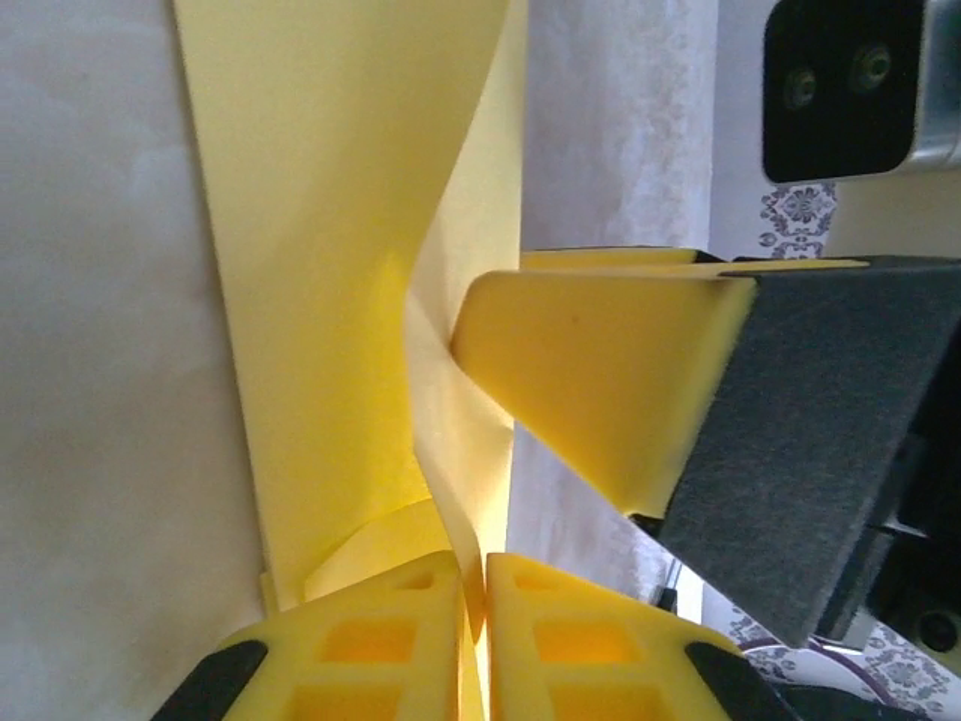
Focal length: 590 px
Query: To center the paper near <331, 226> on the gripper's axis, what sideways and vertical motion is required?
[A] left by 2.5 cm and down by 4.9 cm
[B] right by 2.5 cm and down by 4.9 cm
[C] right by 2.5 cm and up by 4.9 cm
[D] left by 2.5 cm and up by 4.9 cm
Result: D
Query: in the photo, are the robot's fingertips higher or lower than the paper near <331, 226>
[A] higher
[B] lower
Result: B
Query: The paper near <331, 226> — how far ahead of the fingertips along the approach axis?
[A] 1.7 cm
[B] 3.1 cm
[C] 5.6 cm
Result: B
